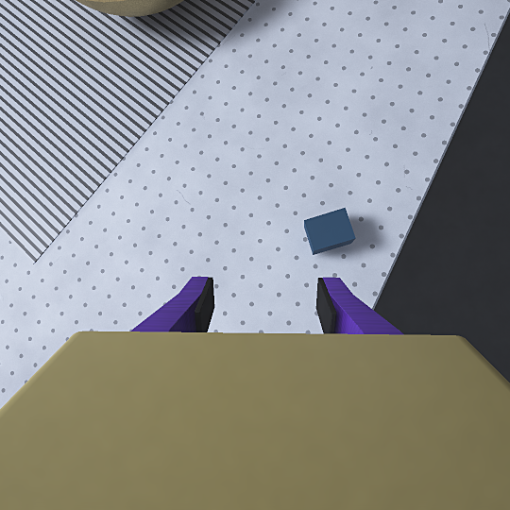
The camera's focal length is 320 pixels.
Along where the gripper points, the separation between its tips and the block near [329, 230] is 0.103 m.
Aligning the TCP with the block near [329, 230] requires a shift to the right.
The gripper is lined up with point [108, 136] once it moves 0.157 m to the left and 0.072 m up.
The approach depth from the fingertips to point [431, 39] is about 0.197 m.
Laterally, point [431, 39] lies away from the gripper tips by 0.145 m to the right.
